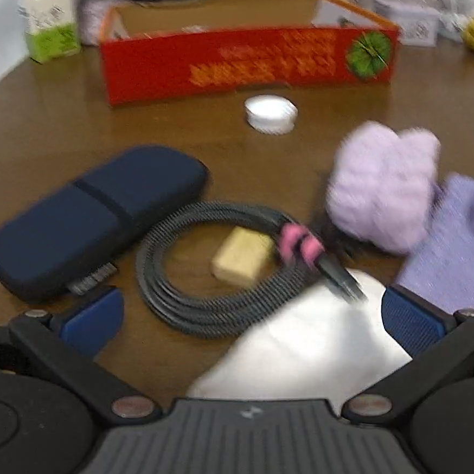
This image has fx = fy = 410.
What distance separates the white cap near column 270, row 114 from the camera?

0.339 m

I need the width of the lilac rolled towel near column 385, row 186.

0.061 m

